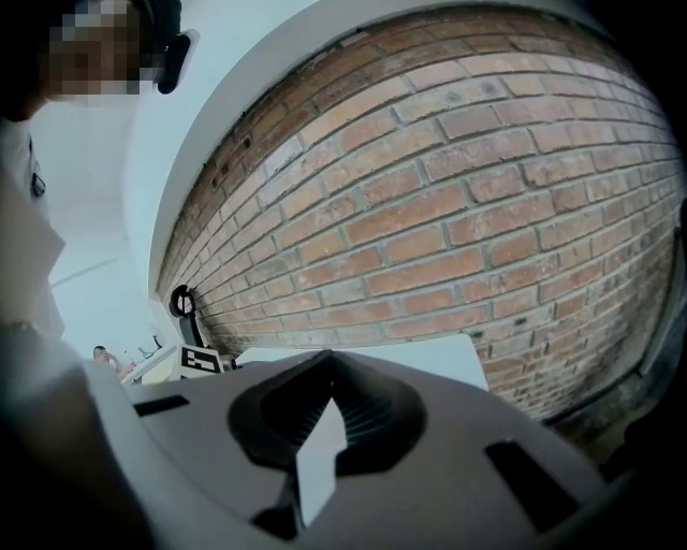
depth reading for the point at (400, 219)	27.3 centimetres
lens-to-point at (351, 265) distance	33.8 centimetres
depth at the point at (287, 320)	47.0 centimetres
